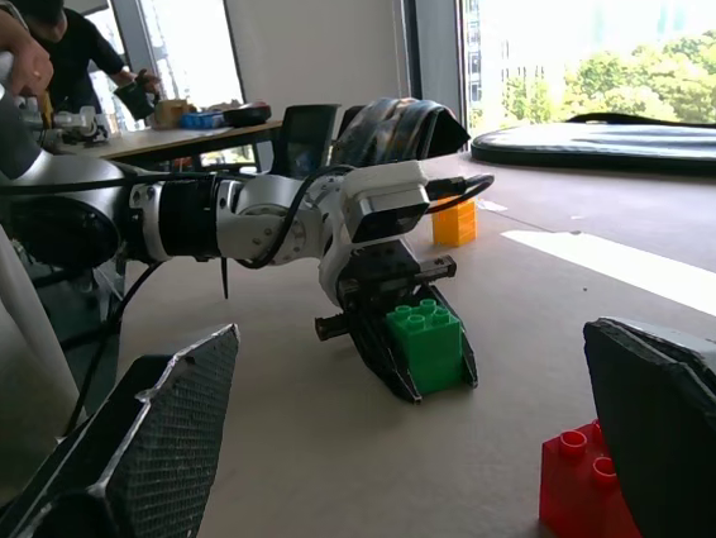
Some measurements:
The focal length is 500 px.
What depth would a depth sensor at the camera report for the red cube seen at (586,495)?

16.1 cm

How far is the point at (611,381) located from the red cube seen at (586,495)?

9.9 cm

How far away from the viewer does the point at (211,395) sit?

8.5 cm

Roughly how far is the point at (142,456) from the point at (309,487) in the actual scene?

18.0 cm

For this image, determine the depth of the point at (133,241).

36.4 cm

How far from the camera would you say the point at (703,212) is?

49.1 cm

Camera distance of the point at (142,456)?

6.3 cm

